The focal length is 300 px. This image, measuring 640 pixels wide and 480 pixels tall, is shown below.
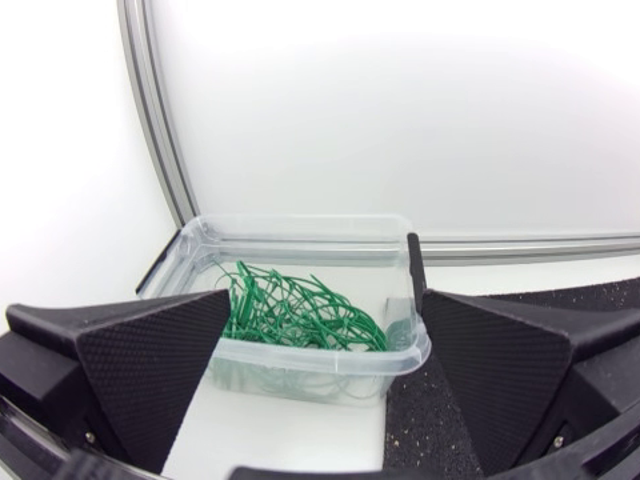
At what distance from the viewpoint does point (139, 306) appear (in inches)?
2.61

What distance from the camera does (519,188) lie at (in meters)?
0.443

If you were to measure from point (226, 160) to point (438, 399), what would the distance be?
0.488 meters

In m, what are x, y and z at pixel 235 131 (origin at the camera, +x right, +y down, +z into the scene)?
(-0.140, -0.177, 0.460)

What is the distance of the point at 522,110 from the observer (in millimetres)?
361

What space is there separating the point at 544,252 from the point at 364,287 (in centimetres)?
35.9

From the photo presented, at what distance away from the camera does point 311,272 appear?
0.531m

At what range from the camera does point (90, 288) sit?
324mm

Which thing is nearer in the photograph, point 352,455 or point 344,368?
point 344,368

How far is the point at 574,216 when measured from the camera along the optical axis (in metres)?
0.453

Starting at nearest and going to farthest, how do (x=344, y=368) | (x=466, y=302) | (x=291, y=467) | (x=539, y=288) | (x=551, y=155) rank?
(x=466, y=302)
(x=344, y=368)
(x=291, y=467)
(x=551, y=155)
(x=539, y=288)

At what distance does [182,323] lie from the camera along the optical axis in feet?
0.248

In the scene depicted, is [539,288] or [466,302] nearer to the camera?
[466,302]

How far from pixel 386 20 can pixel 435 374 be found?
473 millimetres

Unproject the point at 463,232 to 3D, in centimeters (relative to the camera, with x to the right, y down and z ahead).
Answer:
(26.5, -1.0, 51.5)

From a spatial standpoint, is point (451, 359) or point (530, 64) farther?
point (530, 64)

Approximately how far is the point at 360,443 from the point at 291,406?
99 millimetres

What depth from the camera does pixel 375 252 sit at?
0.515 metres

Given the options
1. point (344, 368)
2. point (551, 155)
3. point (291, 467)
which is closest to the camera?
point (344, 368)

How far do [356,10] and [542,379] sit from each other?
0.436m

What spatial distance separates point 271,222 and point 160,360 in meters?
0.306

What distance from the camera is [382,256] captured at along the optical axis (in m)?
0.520

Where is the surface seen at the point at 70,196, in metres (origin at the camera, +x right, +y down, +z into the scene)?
(-0.321, -0.048, 0.287)
